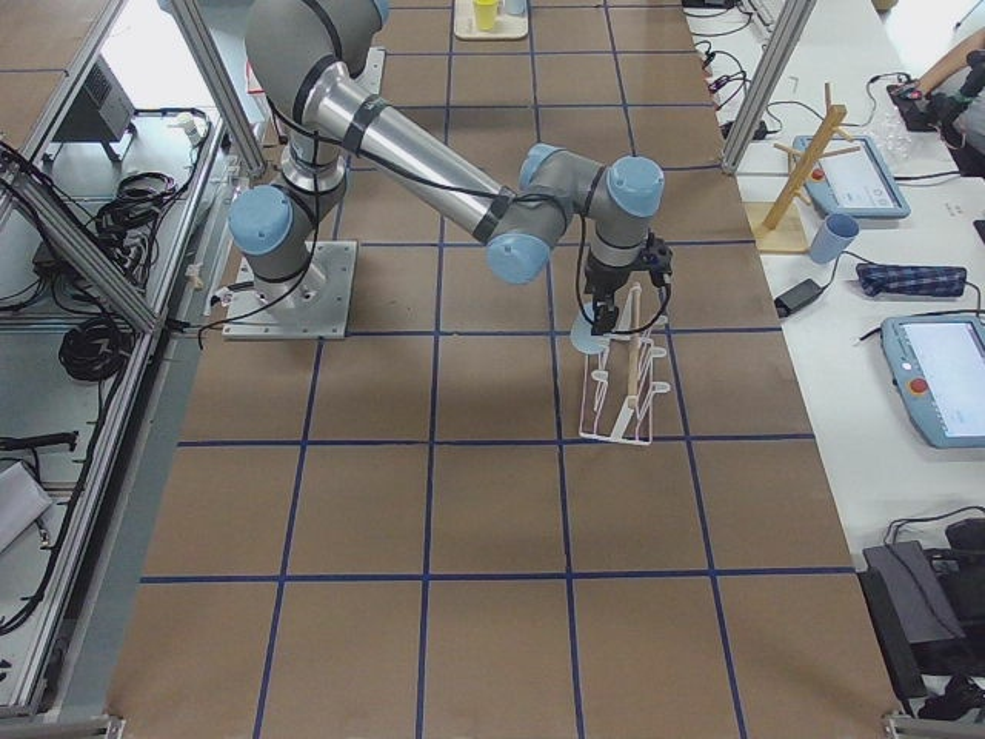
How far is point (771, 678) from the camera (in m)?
0.87
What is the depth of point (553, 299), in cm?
122.5
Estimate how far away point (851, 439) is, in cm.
114.1
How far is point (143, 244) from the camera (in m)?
2.12
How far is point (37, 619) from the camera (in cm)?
151.1
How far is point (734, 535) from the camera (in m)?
0.97
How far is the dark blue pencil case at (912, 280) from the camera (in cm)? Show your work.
Edge pixels: (859, 280), (965, 280)
Actual span ~ 23.6 cm
Apparent span = 965 - 859 = 106 px
Focal length ~ 570 px
Depth = focal length * actual span / apparent span = 570 * 23.6 / 106 = 126.9 cm
